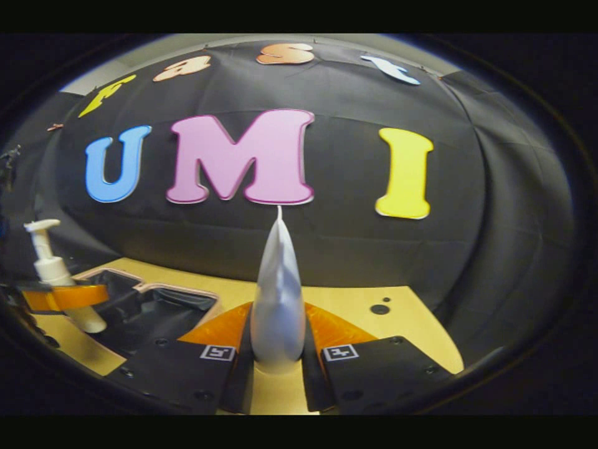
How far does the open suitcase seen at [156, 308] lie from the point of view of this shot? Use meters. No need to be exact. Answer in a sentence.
In this image, the depth of the open suitcase seen at [156, 308] is roughly 0.28 meters.
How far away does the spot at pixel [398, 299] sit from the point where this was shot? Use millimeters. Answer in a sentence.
Measured from the camera, the spot at pixel [398, 299] is 442 millimeters away.
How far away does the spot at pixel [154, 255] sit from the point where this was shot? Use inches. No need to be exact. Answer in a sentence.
In this image, the depth of the spot at pixel [154, 255] is roughly 20 inches.
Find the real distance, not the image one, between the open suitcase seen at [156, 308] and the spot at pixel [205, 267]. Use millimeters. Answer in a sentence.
The spot at pixel [205, 267] lies at a distance from the open suitcase seen at [156, 308] of about 231 millimeters.
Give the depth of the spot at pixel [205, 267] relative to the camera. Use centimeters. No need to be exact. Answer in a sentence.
In this image, the depth of the spot at pixel [205, 267] is roughly 50 centimeters.
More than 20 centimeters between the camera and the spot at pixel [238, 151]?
Yes.
